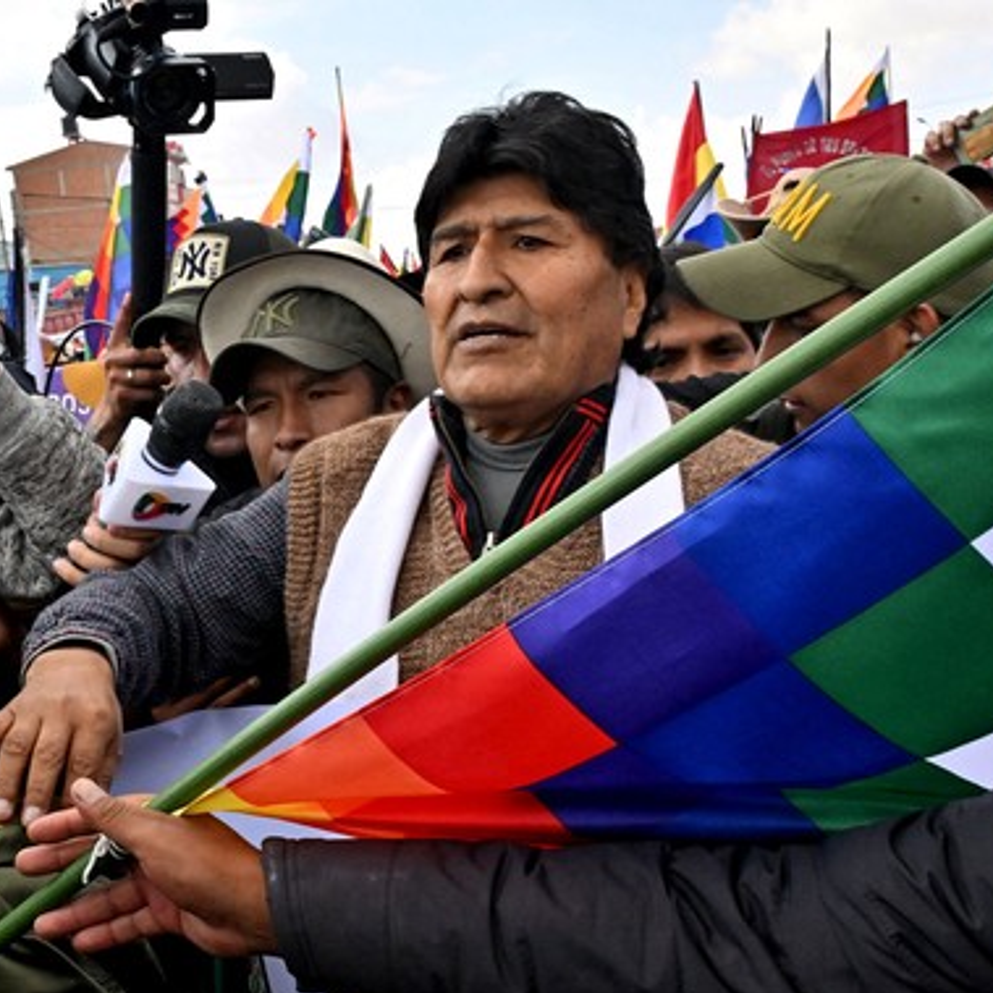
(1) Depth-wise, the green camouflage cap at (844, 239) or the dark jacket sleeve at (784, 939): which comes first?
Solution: the dark jacket sleeve
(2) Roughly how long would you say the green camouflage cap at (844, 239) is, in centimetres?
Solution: approximately 27.5 cm
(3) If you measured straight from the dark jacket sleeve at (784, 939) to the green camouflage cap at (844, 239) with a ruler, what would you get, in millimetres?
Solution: approximately 1026 mm
